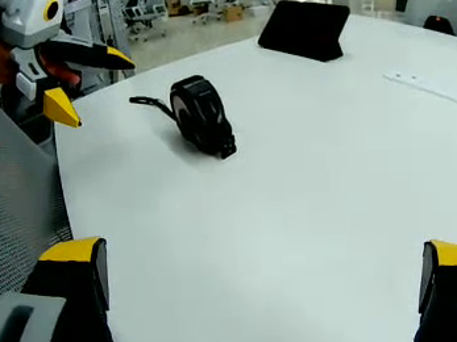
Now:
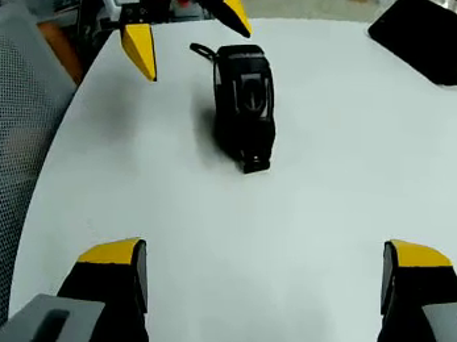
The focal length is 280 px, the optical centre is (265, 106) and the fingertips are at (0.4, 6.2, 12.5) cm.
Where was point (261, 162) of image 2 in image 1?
[232, 147]
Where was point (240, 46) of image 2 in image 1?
[187, 79]
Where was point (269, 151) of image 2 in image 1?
[233, 139]
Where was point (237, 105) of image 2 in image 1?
[203, 115]
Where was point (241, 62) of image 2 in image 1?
[194, 87]
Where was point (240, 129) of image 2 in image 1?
[209, 130]
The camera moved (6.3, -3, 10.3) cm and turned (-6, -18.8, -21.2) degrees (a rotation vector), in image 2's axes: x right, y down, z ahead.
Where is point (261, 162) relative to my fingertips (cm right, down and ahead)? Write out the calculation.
Match in image 1: (232, 147)
Lens distortion: small
Corrected for the turn = (232, 147) rotated by (6, 18.8, 21.2) degrees = (315, 120)
Disparity in x = 315 - 261 = 54 px
Pixels from centre = 315 - 265 = 50 px
Depth = (focal length × move right - pixels from centre × move ahead) / disparity = (280 × 6.3 - 50 × 10.3) / 54 = (1764 - 515) / 54 = 1249 / 54 = 23.1 cm
Right of the camera = (x - centre x) × depth / focal length = (261 - 265) × 23.1 / 280 = -0.3 cm
Down from the camera = (y - centre y) × depth / focal length = (162 - 106) × 23.1 / 280 = 4.6 cm
From the fingertips = (right, down, depth) - fingertips = (-0.3, 4.6, 23.1) - (0.4, 6.2, 12.5) = (-0.7, -1.6, 10.6) cm
Between the fingers? no
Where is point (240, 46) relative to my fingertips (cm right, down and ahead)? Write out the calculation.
Match in image 1: (187, 79)
Lens distortion: small
Corrected for the turn = (187, 79) rotated by (6, 18.8, 21.2) degrees = (298, 41)
Disparity in x = 298 - 240 = 58 px
Pixels from centre = 298 - 265 = 33 px
Depth = (focal length × move right - pixels from centre × move ahead) / disparity = (280 × 6.3 - 33 × 10.3) / 58 = (1764 - 339.9) / 58 = 1424.1 / 58 = 24.6 cm
Right of the camera ≈ -2.2 cm
Down from the camera ≈ -5.4 cm
From the fingertips = (right, down, depth) - fingertips = (-2.2, -5.4, 24.6) - (0.4, 6.2, 12.5) = (-2.6, -11.6, 12.1) cm
Between the fingers? no
